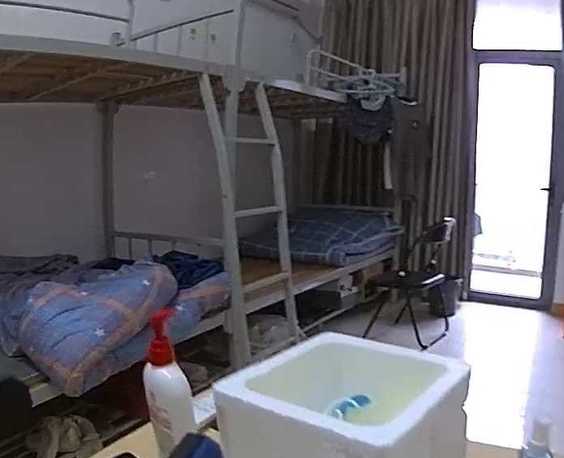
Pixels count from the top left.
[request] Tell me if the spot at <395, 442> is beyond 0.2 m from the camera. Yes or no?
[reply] Yes.
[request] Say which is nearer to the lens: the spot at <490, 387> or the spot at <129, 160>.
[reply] The spot at <490, 387>.
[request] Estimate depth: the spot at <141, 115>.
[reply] Roughly 2.9 m.
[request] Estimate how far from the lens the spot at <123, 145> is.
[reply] Roughly 2.9 m.
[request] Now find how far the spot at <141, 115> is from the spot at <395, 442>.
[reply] Roughly 2.9 m.
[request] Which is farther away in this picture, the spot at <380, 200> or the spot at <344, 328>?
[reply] The spot at <380, 200>.
